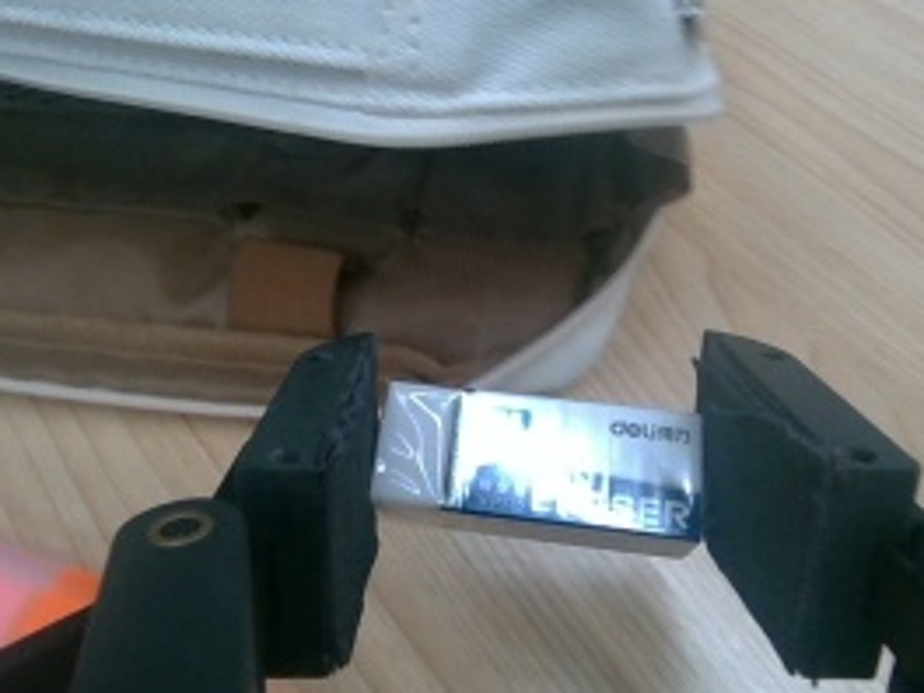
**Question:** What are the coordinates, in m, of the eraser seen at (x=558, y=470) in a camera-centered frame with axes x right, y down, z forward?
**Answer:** (0.010, 0.013, 0.084)

